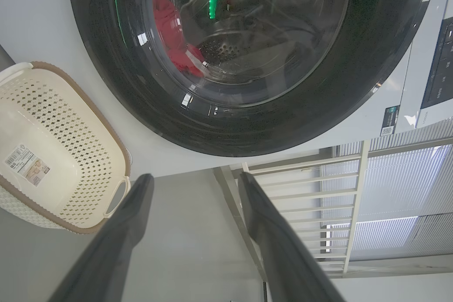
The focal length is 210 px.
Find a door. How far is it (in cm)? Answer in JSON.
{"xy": [265, 131], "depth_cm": 40.5}
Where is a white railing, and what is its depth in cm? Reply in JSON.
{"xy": [308, 197], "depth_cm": 182.0}
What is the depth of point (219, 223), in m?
1.610
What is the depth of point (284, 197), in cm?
189.2
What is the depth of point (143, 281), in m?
0.705
